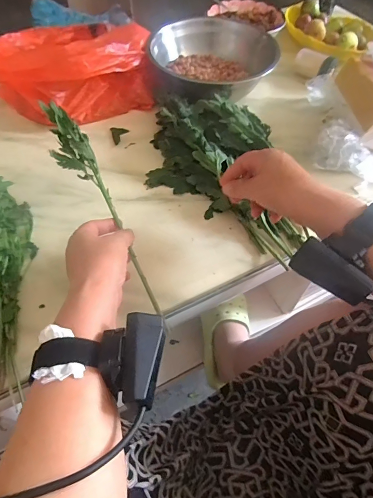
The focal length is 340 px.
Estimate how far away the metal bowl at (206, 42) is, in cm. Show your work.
Edges: (147, 57), (280, 57)
Real size ≈ 25.8 cm
Apparent size = 280 - 147 = 133 px
Depth = focal length × real size / apparent size = 340 × 25.8 / 133 = 66.0 cm
